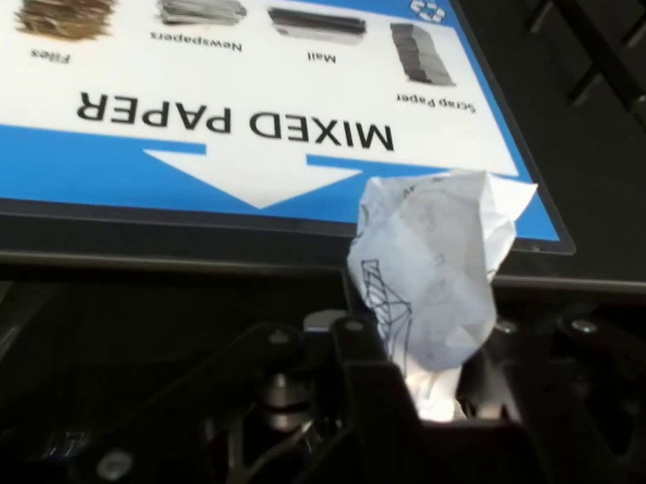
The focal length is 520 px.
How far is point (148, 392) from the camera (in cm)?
54.0
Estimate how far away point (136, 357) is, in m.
0.550
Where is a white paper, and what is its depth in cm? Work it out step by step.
Pixel: (434, 240)
Opposite edges: (348, 260), (494, 305)
Size in pixels = √((494 − 348)² + (305 − 260)²) = 153 px
Physical size ≈ 4.1 cm
Distance from the camera = focal length × physical size / size in pixels = 520 × 4.1 / 153 = 13.9 cm
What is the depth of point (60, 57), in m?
0.244
